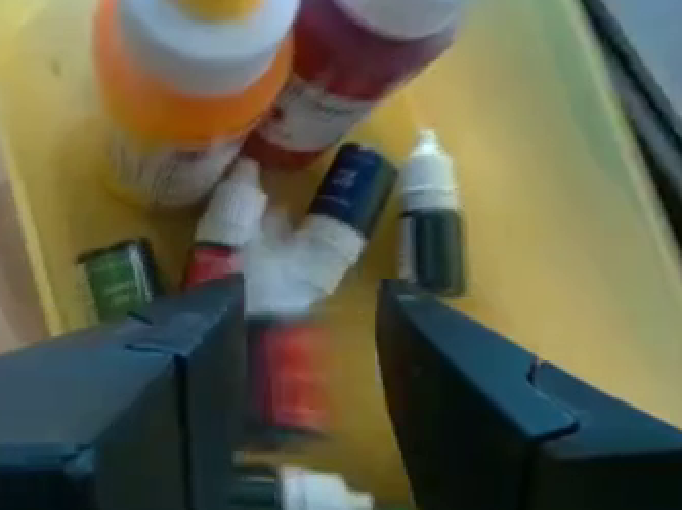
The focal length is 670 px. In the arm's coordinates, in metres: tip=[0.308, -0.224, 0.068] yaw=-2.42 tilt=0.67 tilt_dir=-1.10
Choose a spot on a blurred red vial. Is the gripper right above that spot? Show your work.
Blurred red vial: pixel (289, 377)
Where the gripper would land: (256, 328)
Gap right in the image ≈ 0.009 m
Gap up in the image ≈ -0.012 m
Image right, in the arm's axes = (cos(yaw), sin(yaw)) = (cos(-2.42), sin(-2.42)) = (-0.751, -0.661)
Image up, in the arm's axes = (-sin(yaw), cos(yaw)) = (0.661, -0.751)
Move = gap right · image right + gap up · image up = 0.009 · (-0.751, -0.661) + (-0.012) · (0.661, -0.751) = (-0.015, 0.003) m
Target = tip + move = (0.308, -0.224) + (-0.015, 0.003) = (0.293, -0.221) m
Distance to move = √((-0.015)² + 0.003²) = 0.015 m
Lined up (within 0.02 m)? 0.015 < 0.02, so yes
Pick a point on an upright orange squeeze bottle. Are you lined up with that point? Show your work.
Upright orange squeeze bottle: pixel (193, 25)
Where the gripper would land: (256, 328)
Gap right in the image ≈ -0.025 m
Gap up in the image ≈ 0.037 m
Image right, in the arm's axes = (cos(yaw), sin(yaw)) = (cos(-2.42), sin(-2.42)) = (-0.751, -0.661)
Image up, in the arm's axes = (-sin(yaw), cos(yaw)) = (0.661, -0.751)
Move = gap right · image right + gap up · image up = -0.025 · (-0.751, -0.661) + 0.037 · (0.661, -0.751) = (0.043, -0.011) m
Target = tip + move = (0.308, -0.224) + (0.043, -0.011) = (0.351, -0.235) m
Distance to move = √(0.043² + (-0.011)²) = 0.044 m
Lined up (within 0.02 m)? 0.044 ≥ 0.02, so no
